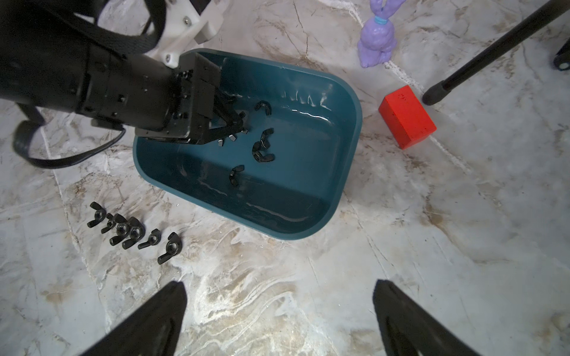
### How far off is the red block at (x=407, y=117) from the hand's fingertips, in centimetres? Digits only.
21.6

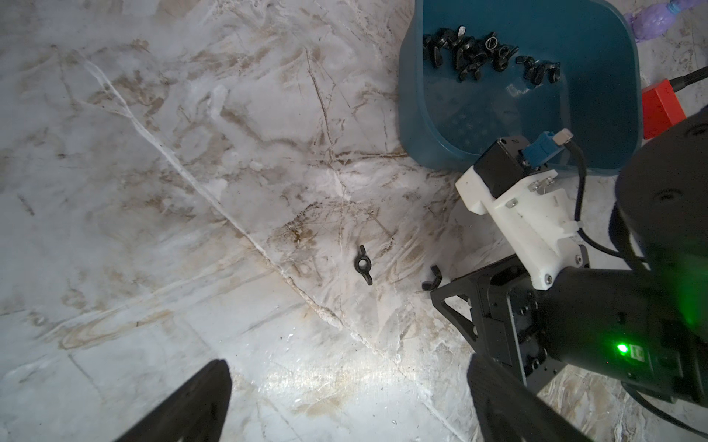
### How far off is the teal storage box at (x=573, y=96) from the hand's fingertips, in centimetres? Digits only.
38.6

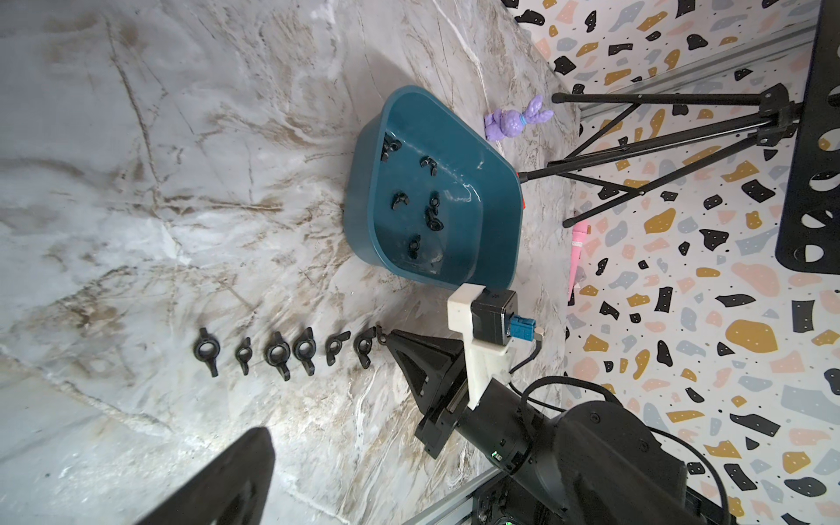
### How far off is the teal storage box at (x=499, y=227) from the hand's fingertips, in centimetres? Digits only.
35.8

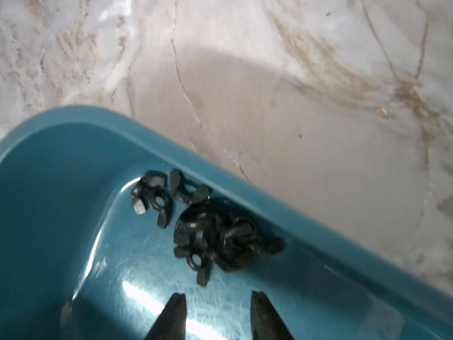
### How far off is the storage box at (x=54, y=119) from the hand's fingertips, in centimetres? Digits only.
9.8

